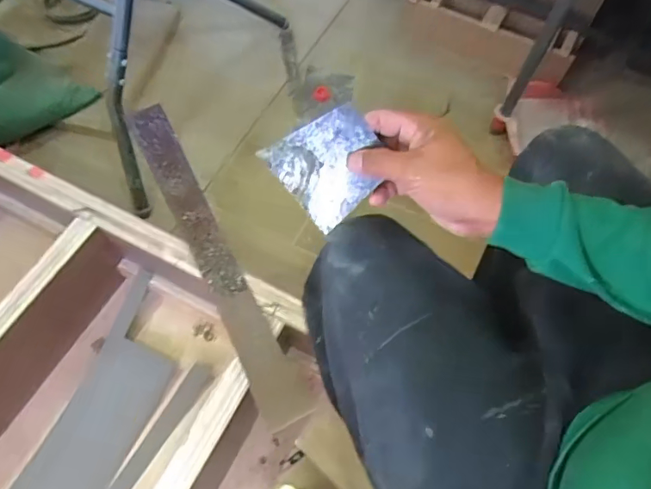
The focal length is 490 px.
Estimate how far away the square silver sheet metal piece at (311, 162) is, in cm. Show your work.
Edge pixels: (292, 132), (355, 208)
Real size ~ 9.2 cm
Size in the image = sqrt((355 - 292)**2 + (208 - 132)**2) = 99 px
Distance = focal length * real size / size in the image = 490 * 9.2 / 99 = 45.5 cm
